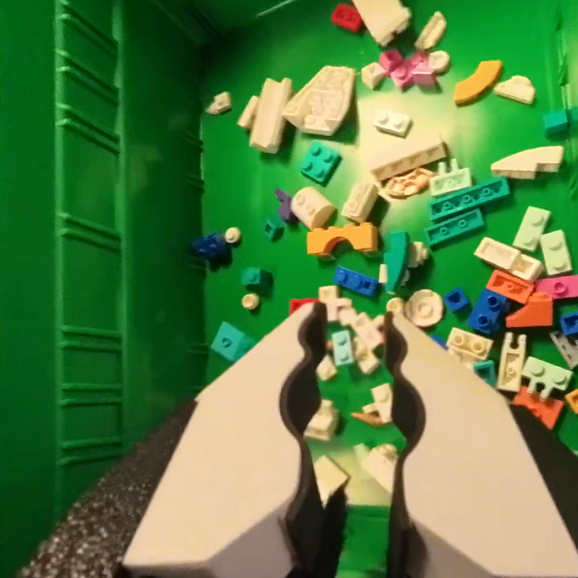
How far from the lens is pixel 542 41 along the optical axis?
185 millimetres

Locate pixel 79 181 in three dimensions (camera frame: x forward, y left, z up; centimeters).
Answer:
(21.3, 8.5, 4.2)

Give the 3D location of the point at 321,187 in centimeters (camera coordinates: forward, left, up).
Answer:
(22.8, -1.9, 4.7)

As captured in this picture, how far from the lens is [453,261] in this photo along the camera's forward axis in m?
0.18

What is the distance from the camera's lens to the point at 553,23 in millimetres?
184

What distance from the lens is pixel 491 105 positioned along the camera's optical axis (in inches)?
7.51

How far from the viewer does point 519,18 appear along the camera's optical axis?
0.19 meters

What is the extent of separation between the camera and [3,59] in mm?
201

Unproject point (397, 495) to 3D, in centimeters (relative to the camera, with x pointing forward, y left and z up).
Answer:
(6.8, -1.9, -3.5)

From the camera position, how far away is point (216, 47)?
0.28 metres

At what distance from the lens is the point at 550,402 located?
0.15m

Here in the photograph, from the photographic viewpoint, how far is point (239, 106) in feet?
0.88
